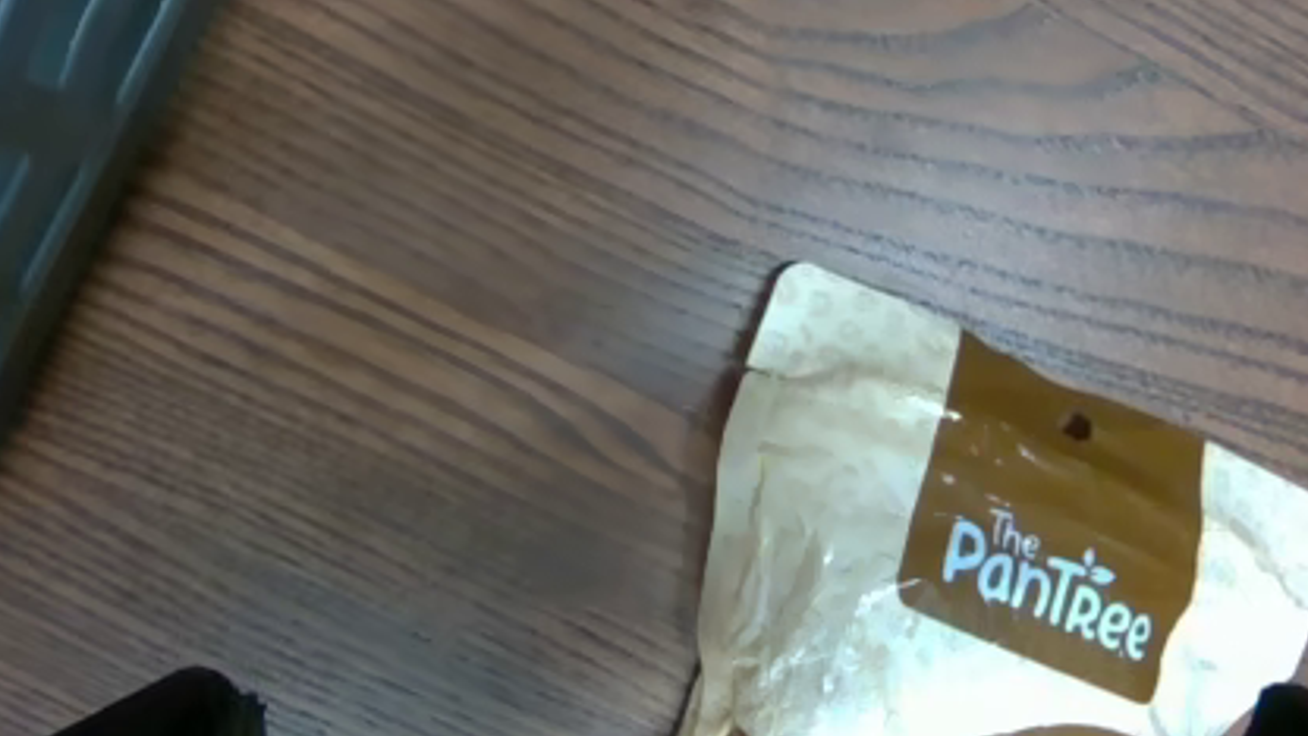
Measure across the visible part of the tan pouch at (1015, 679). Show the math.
Real span ≈ 12.5 cm
Edges: (704, 598), (1221, 733)
Apparent span = √((1221 − 704)² + (733 − 598)²) = 534 px
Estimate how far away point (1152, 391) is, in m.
0.25
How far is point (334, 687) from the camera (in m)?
0.23
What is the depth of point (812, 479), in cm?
21.3
